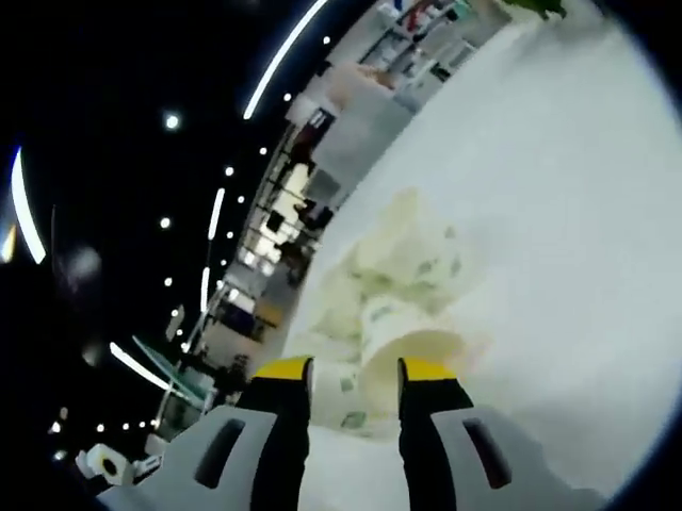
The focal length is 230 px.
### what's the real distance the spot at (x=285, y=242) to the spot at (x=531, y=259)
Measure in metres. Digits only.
5.62

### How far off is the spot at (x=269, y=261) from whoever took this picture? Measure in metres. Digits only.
5.37

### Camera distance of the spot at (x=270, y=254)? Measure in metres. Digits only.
5.37

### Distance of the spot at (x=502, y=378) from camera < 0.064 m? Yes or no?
No.

